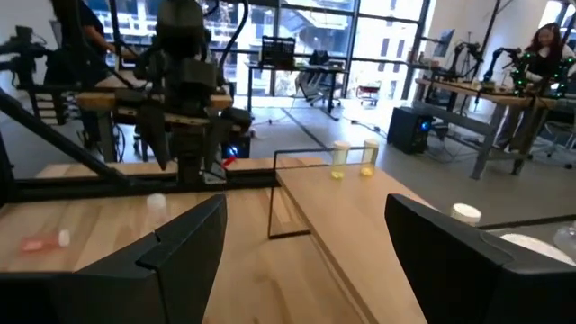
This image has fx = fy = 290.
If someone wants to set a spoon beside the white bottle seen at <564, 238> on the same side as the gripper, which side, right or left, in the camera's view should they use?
Left
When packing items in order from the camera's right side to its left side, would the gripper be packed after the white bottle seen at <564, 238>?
Yes
